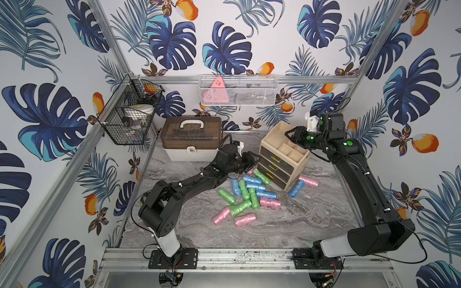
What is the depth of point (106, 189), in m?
0.796
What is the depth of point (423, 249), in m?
0.393
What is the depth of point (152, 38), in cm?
81.2
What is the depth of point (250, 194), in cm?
91.9
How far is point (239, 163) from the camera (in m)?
0.746
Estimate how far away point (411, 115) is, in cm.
67.2
